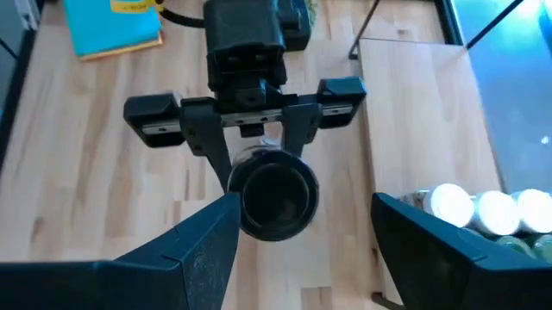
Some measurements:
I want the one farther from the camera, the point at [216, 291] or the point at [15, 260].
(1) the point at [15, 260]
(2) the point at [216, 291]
(1)
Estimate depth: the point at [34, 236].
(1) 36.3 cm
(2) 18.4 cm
(1)
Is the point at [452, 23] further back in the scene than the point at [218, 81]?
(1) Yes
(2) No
(1)
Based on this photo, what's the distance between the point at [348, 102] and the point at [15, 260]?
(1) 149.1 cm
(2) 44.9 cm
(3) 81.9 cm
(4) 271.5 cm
(2)
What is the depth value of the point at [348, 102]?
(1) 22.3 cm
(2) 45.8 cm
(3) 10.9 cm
(1)
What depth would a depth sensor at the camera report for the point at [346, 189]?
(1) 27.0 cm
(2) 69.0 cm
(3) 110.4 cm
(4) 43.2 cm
(4)
